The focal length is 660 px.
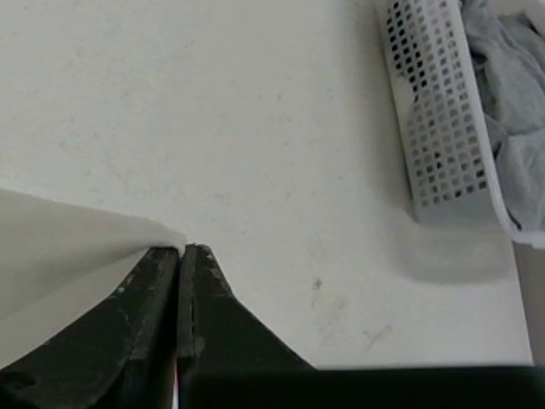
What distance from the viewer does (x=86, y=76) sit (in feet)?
1.374

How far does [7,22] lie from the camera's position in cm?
38.4

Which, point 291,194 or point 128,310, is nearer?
point 128,310

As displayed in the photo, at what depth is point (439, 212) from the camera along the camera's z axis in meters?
0.646

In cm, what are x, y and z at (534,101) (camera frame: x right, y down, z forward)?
(24.2, -9.6, 63.8)

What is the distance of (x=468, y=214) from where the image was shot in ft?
2.043

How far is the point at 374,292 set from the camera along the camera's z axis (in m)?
0.597

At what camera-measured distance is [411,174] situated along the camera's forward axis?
67.1 cm

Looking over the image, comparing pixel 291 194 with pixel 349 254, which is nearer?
pixel 291 194

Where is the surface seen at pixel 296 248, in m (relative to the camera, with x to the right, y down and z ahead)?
(0.018, 0.035, 0.532)

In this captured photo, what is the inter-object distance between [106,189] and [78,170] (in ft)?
0.075

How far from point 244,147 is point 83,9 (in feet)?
0.530

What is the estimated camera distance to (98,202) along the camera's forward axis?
0.403 metres

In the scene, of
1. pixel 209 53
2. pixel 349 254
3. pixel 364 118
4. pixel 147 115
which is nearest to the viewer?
pixel 147 115

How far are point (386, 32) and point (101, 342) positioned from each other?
0.665 m

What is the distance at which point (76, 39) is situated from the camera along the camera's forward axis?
1.376 feet

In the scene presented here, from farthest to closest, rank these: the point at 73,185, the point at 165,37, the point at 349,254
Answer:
1. the point at 349,254
2. the point at 165,37
3. the point at 73,185

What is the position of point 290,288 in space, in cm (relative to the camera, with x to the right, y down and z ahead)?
(1.2, 6.5, 51.5)

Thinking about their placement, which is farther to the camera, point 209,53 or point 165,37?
point 209,53

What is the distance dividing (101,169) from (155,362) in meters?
0.338

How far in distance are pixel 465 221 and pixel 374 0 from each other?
0.264 metres

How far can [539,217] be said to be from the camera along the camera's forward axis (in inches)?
23.17

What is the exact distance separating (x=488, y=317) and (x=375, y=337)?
0.703ft
